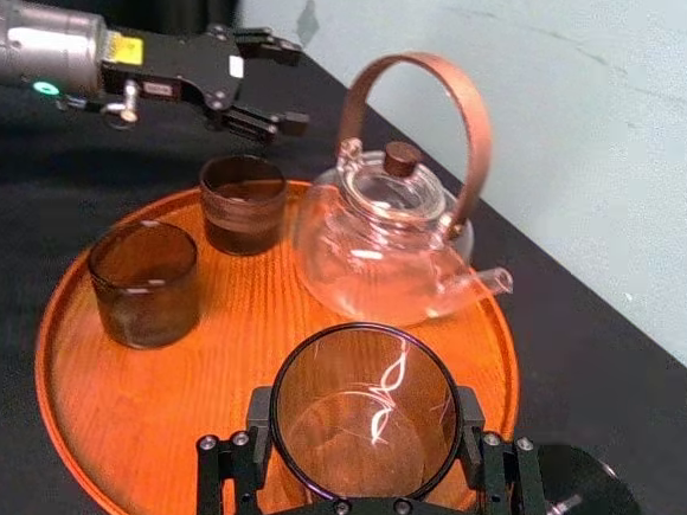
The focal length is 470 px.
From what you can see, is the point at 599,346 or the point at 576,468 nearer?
the point at 576,468

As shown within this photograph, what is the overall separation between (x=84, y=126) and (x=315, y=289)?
35.2 cm

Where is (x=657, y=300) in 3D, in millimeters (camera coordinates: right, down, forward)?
(277, 38, 405)

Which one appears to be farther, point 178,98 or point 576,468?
point 178,98

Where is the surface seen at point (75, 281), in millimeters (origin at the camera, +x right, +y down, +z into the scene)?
(-194, 17, 337)

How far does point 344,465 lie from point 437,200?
0.211 metres

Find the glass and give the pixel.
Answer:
(365, 412)

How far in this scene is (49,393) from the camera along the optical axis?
268 mm

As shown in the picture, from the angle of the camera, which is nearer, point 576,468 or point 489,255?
point 576,468

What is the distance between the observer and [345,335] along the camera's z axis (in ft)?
0.615

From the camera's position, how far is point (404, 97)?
625mm

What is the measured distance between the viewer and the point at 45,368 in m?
0.279

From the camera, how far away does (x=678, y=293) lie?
15.33 inches

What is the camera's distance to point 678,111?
36.1cm

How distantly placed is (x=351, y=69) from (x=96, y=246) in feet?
1.740

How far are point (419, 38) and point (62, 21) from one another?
1.327 ft

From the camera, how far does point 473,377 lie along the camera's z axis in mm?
340

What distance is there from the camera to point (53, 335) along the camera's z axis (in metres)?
0.304
